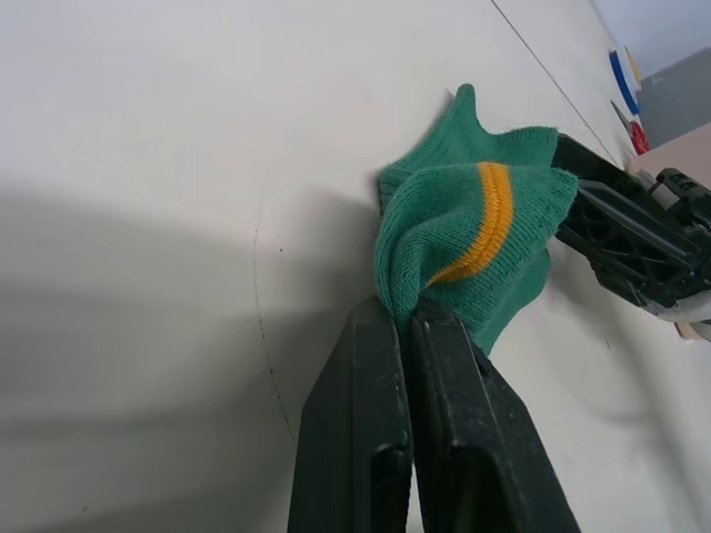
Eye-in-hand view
* **the spot at 409,472 z-depth (meters):** 0.059
* **measured depth of the spot at 182,288 (meters):** 0.085
* **distance from camera to the spot at 216,469 (meters):** 0.080
* **farther target (the spot at 307,157, the spot at 646,195):** spot at 646,195
* **the spot at 214,248 depth value (meters):** 0.091
* **distance from the spot at 307,157 to the spot at 452,214 (meters):** 0.044
